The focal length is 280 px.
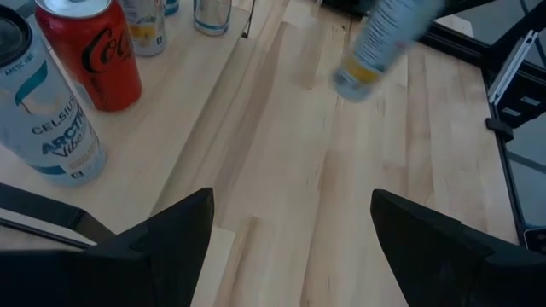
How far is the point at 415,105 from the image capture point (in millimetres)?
524

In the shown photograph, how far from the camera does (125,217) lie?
0.269m

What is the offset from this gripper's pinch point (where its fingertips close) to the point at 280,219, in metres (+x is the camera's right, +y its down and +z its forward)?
(-0.003, 0.062, 0.244)

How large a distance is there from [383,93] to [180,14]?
1.229 feet

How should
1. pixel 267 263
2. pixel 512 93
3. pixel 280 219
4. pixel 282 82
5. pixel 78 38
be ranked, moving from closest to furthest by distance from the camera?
pixel 78 38
pixel 267 263
pixel 280 219
pixel 282 82
pixel 512 93

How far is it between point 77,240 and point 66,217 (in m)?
0.144

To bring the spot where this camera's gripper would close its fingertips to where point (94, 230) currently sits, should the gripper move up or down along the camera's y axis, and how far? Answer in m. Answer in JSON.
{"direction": "down", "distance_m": 0.025}

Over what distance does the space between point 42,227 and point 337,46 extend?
533 mm

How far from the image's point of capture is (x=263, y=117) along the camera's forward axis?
0.422 meters

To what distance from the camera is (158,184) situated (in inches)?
11.49

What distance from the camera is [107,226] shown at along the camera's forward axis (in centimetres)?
26.1

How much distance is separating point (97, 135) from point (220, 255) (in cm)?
19.0

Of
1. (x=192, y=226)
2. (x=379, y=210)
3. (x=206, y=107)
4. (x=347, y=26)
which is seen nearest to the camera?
(x=192, y=226)

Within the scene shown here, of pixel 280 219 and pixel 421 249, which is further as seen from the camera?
pixel 280 219

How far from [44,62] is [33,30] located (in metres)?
0.019

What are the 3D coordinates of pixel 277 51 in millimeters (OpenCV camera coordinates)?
(5, -189, 498)

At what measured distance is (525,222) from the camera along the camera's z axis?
44.1 centimetres

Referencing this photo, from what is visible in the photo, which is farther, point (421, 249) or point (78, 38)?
point (78, 38)

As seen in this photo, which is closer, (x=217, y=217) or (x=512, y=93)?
(x=217, y=217)

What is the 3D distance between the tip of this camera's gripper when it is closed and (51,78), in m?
0.196

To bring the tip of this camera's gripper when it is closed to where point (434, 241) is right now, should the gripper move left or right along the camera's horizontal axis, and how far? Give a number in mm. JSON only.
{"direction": "right", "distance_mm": 34}

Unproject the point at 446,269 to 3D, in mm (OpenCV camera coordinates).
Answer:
(44, 29, 71)

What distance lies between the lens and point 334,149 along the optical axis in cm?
42.7

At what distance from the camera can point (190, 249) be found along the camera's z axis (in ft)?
0.255

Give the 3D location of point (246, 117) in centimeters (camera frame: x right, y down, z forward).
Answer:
(-4.3, -5.8, 41.5)

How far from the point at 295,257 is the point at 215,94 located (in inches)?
10.24

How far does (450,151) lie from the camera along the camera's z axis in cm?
49.0
